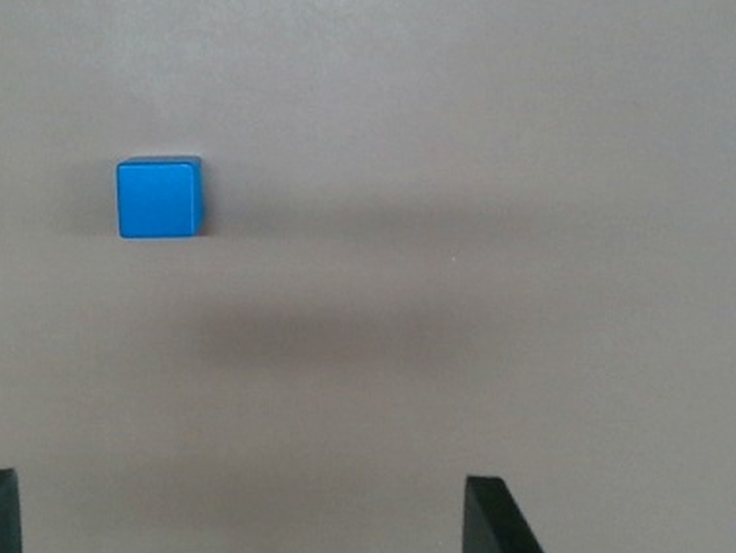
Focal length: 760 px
Operator: gap between jaw tips and the blue block @ (157, 188)? A rough figure will do.
Robot: 348 millimetres.
